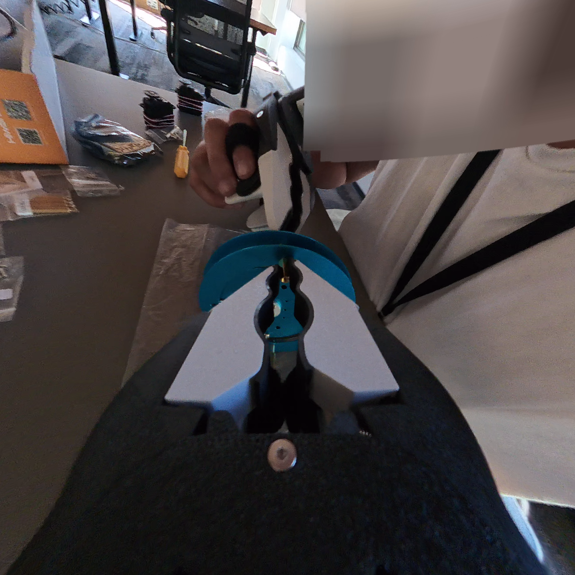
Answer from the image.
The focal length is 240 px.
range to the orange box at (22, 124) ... 24.4 cm
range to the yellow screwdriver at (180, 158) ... 35.1 cm
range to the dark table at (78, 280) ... 21.4 cm
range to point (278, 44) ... 414.9 cm
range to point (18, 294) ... 19.1 cm
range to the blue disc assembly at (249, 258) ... 15.1 cm
